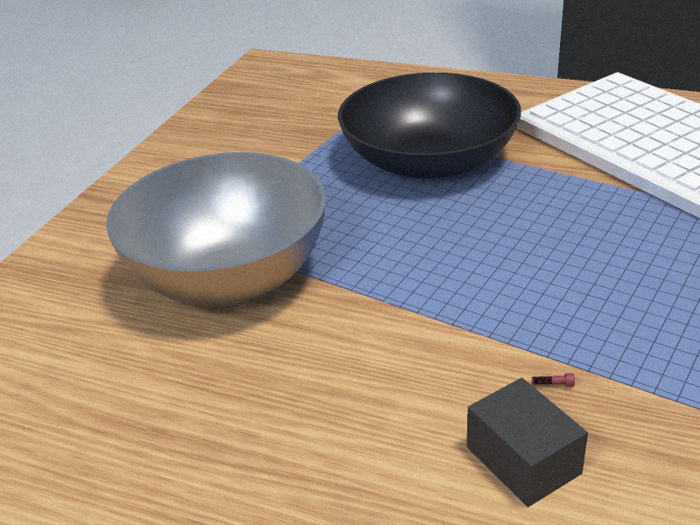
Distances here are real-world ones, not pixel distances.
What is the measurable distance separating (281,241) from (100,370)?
157 millimetres

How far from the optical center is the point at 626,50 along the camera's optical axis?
198.5 cm

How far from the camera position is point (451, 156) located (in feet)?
2.105

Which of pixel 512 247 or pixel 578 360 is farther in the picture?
pixel 512 247

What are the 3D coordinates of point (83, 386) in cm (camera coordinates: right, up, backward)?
(-16.2, -7.5, -52.6)

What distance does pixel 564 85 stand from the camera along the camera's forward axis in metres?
0.820

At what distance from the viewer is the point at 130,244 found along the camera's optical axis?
1.922 feet

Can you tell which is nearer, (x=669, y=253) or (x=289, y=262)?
(x=289, y=262)

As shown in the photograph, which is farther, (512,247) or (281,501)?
(512,247)

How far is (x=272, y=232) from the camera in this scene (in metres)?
0.626

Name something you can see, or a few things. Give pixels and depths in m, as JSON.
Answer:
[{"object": "bolt", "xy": [555, 380], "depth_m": 0.497}, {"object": "block", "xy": [526, 441], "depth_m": 0.428}, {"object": "bowl", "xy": [219, 227], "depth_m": 0.635}]

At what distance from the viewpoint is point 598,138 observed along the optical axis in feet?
2.283

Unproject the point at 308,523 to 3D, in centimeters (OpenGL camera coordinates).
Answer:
(-2.1, -13.1, -43.4)

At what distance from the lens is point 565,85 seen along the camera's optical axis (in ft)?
2.690

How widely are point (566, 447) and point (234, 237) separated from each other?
30.3 cm

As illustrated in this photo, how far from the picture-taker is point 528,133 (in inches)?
29.22

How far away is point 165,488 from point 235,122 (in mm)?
425

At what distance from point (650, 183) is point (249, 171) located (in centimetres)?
29.9
